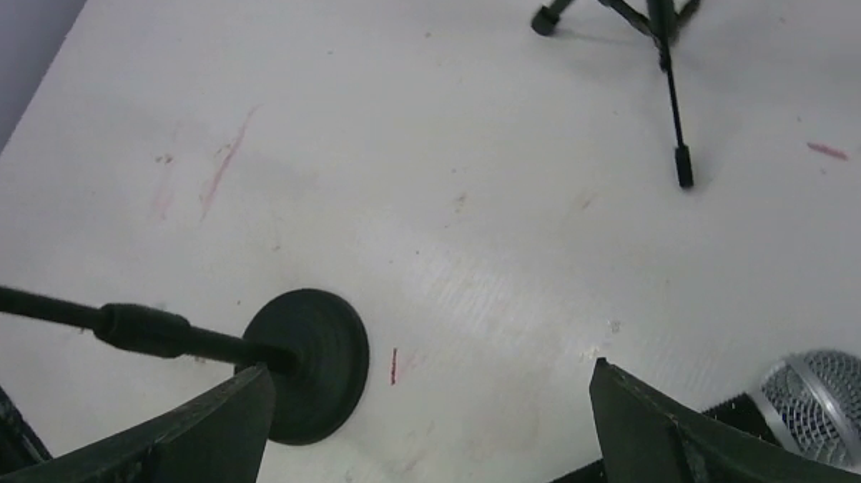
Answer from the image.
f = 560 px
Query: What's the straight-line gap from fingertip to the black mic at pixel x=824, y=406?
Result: 16.9cm.
